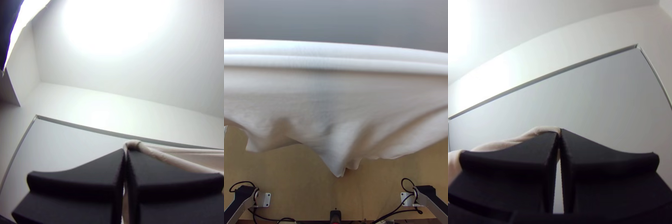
Could you tell me how far apart the pale ceiling at (193, 58) and point (52, 33) really are? Reply in plain English.
The distance is about 105.7 cm.
Could you tell me how far apart point (90, 115) and point (124, 45) really are? Reply in plain English.
The distance is about 56.8 cm.
Could you tell me how far apart point (94, 81) and point (136, 11) really are? Reply in plain English.
The distance is about 65.2 cm.
